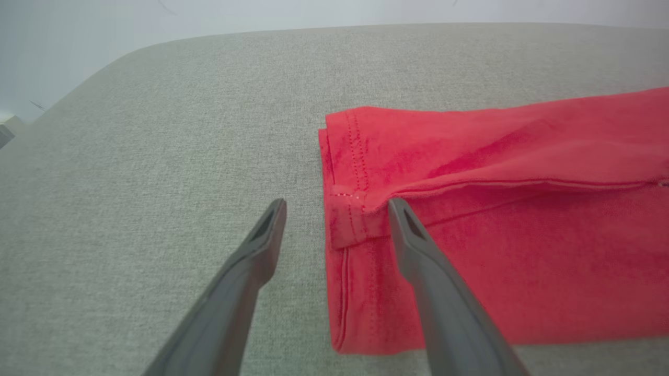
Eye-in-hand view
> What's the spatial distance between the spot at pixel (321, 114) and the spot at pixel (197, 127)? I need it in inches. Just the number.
3.8
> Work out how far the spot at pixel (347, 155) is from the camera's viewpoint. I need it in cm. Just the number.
15.6
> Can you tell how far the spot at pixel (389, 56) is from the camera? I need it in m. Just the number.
0.253
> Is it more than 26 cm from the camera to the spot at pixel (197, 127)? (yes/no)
No.
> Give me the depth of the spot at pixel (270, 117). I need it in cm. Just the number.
19.6
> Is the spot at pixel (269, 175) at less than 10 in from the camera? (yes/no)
Yes.
